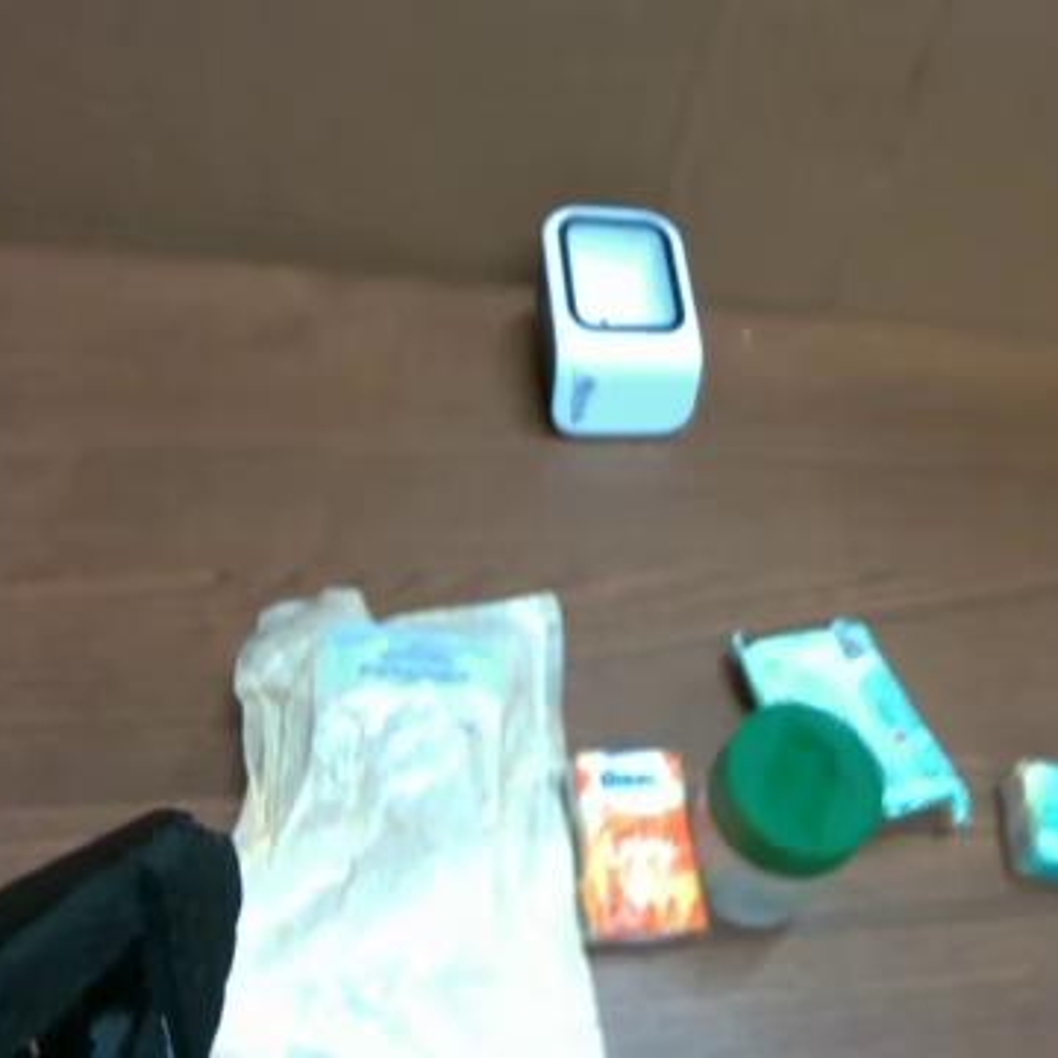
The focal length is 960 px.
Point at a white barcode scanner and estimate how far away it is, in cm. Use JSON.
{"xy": [615, 304], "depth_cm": 56.5}
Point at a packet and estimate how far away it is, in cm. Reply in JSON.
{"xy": [642, 886], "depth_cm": 38.9}
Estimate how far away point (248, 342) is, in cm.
57.5
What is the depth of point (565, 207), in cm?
63.8
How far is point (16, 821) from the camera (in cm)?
37.5
